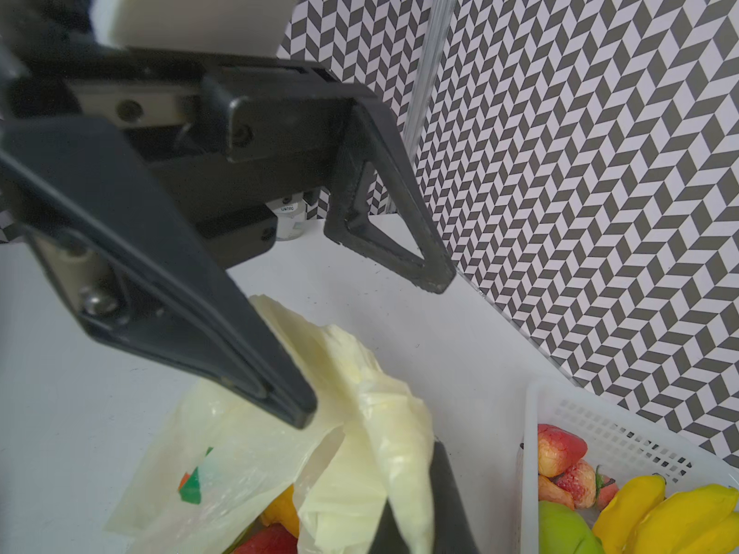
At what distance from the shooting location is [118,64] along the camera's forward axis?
0.09 meters

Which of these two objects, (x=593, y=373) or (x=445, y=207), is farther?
(x=445, y=207)

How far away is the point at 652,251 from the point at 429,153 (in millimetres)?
495

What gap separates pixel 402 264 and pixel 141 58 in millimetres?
96

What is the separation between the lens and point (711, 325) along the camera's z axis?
0.34 metres

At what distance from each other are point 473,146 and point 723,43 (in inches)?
14.46

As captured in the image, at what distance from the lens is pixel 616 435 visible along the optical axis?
1.041ft

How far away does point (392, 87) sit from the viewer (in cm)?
69.4

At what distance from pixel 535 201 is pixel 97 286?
589 mm

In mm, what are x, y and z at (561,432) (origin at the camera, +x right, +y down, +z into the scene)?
(219, 166, 320)

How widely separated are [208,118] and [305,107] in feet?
0.10

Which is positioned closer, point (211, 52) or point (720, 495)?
point (211, 52)

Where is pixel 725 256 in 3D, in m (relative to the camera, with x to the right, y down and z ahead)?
(0.440, -0.026, 0.326)

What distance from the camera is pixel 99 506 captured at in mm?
287

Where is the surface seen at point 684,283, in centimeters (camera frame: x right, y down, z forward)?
(42.6, 0.6, 36.4)

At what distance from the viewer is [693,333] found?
1.185 feet

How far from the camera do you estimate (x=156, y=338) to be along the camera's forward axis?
0.09 m

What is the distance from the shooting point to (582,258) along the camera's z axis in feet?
1.55

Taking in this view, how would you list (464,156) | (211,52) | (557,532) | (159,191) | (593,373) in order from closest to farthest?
(159,191) < (211,52) < (557,532) < (593,373) < (464,156)

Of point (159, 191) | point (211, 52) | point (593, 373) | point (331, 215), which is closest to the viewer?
point (159, 191)

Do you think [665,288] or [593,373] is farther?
[593,373]

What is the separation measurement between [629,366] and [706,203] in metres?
0.24

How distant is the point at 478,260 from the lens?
0.66 meters
